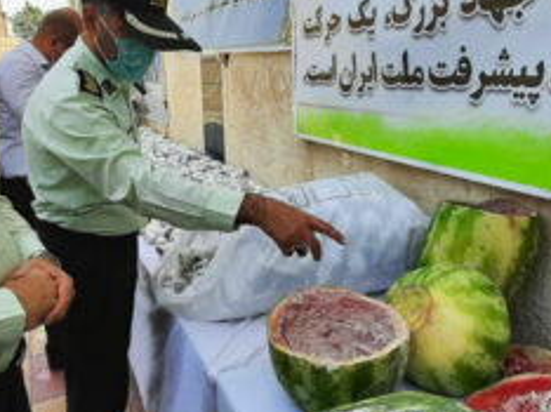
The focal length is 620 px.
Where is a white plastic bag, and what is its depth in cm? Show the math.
Location: (274, 274)
Edges: (156, 293), (425, 215)
Size in pixels = sqrt((425 - 156)^2 + (293 - 215)^2) = 280 px
Actual size: about 52.1 cm
Depth = focal length * actual size / size in pixels = 620 * 52.1 / 280 = 115.4 cm
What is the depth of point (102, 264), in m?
1.305
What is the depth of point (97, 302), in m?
1.316
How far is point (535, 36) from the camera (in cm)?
93.8
